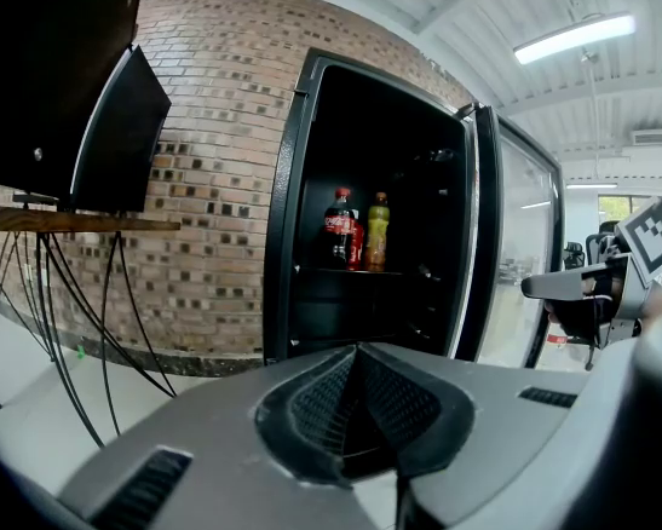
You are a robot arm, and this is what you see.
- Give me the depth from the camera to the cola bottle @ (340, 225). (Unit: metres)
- 0.343 m
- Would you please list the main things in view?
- Gripper, open fridge, drinks, brick wall, table, screens, cables, ceiling light
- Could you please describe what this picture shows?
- A gripper faces an open black fridge holding a few drinks, set against a brick wall with a wooden table and dark screens to the left.
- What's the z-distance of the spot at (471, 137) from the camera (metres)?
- 0.277 m
